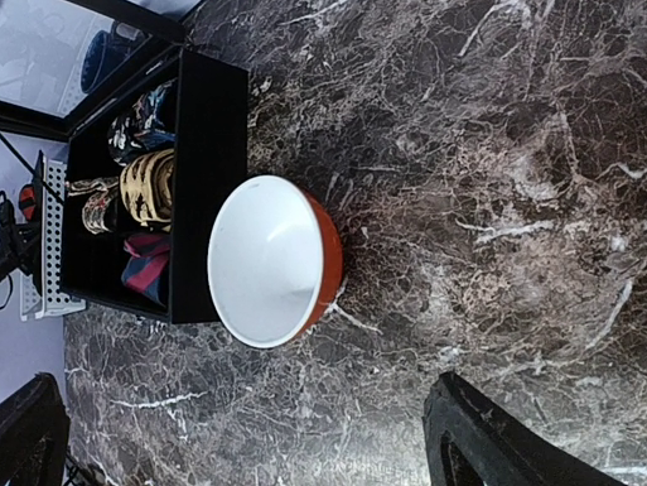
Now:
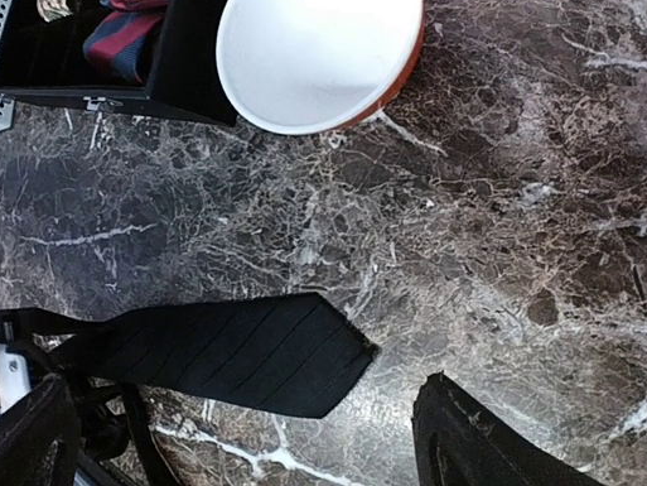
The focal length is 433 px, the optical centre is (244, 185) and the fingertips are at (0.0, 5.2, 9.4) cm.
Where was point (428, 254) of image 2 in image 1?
[380, 406]
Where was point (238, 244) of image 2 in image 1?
[262, 405]
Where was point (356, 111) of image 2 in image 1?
[304, 320]
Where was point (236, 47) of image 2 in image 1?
[222, 277]
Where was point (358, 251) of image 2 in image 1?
[336, 407]
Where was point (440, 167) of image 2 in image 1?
[379, 343]
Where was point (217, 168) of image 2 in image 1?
[239, 351]
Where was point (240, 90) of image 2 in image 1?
[230, 313]
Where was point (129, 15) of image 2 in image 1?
[146, 259]
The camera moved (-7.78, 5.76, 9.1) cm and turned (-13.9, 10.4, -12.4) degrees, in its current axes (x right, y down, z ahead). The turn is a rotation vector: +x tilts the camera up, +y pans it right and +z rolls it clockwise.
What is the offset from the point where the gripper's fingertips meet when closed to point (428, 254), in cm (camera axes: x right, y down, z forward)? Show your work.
Match in image 1: (380, 406)
Lens distortion: large, but it mostly cancels out here
Without the rotation = (380, 406) rotated by (13.9, -10.4, 12.4) degrees = (256, 295)
Parallax in x = 256 - 428 = -172 px
Pixels from centre = 256 - 244 = 12 px
Depth = (focal length · move right - pixels from centre · move ahead) / parallax = (433 · (-7.78) - 12 · 9.1) / (-172) = (-3368.74 - 109.2) / (-172) = -3477.94 / (-172) = 20.2 cm
Right of the camera ≈ 9.2 cm
Down from the camera ≈ 3.5 cm
From the fingertips = (right, down, depth) - fingertips = (9.2, 3.5, 20.2) - (0.0, 5.2, 9.4) = (9.2, -1.7, 10.8) cm
Between the fingers? no
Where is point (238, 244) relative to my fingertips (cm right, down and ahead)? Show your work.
Match in image 1: (262, 405)
Lens distortion: large, but it mostly cancels out here
Without the rotation = (262, 405) rotated by (13.9, -10.4, 12.4) degrees = (151, 279)
Parallax in x = 151 - 238 = -87 px
Pixels from centre = 151 - 244 = -93 px
Depth = (focal length · move right - pixels from centre · move ahead) / parallax = (433 · (-7.78) - (-93) · 9.1) / (-87) = (-3368.74 - (-846.3)) / (-87) = -2522.44 / (-87) = 29.0 cm
Right of the camera = (x - centre x) · depth / focal length = (238 - 244) · 29.0 / 433 = -0.4 cm
Down from the camera = (y - centre y) · depth / focal length = (244 - 185) · 29.0 / 433 = 4.0 cm
From the fingertips = (right, down, depth) - fingertips = (-0.4, 4.0, 29.0) - (0.0, 5.2, 9.4) = (-0.4, -1.2, 19.6) cm
Between the fingers? no
